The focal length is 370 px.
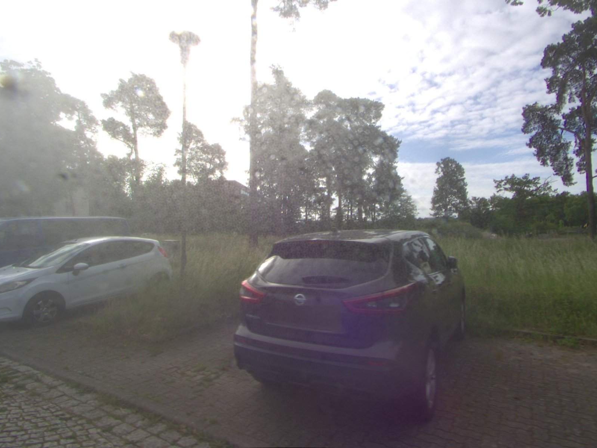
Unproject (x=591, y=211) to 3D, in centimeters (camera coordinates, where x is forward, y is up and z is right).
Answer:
(3527, 112, 2747)

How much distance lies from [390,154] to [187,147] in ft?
137

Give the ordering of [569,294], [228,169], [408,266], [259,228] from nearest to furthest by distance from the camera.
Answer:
1. [408,266]
2. [569,294]
3. [259,228]
4. [228,169]

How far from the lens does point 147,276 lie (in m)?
6.61

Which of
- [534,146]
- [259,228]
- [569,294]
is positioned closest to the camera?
[569,294]

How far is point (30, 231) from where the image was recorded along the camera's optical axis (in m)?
9.26

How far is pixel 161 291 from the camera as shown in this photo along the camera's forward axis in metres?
6.12

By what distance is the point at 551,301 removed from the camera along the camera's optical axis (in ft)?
19.7

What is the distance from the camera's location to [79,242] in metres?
7.36

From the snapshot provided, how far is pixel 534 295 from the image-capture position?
625 centimetres

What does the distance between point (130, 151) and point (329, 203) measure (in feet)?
110

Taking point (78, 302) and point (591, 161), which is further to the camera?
point (591, 161)

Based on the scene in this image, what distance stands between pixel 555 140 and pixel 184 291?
45772 millimetres

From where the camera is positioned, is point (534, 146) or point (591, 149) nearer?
point (591, 149)

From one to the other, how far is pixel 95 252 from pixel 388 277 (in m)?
7.87

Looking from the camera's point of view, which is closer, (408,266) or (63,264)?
(408,266)

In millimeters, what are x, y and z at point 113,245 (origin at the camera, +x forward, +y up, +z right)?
(7806, -437, -4001)

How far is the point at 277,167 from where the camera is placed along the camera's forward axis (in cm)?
5094

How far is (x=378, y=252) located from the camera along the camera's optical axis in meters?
3.15

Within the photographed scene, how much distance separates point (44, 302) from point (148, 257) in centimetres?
232

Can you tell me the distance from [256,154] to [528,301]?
15.5 metres

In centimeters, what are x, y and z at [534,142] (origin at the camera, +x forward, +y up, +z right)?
(3978, 829, 2503)

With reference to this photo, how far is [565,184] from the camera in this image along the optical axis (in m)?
39.0
